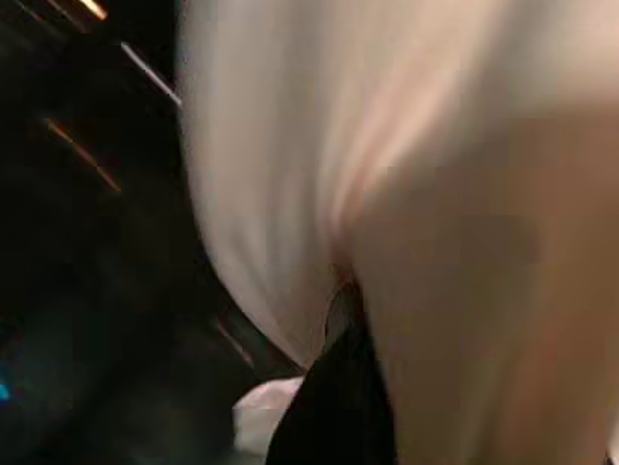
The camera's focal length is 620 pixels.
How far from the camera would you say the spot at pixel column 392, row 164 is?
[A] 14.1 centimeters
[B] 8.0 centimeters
[B] 8.0 centimeters
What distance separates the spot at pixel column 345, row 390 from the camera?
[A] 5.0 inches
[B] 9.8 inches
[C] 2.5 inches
[C] 2.5 inches
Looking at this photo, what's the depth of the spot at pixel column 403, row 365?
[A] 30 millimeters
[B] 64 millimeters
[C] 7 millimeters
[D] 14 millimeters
[B] 64 millimeters
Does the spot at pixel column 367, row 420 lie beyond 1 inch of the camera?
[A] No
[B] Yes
[B] Yes
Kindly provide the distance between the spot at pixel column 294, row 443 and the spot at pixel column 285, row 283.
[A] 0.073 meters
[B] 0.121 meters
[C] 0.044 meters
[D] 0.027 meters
[C] 0.044 meters
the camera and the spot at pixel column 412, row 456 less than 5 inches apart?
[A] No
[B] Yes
[B] Yes
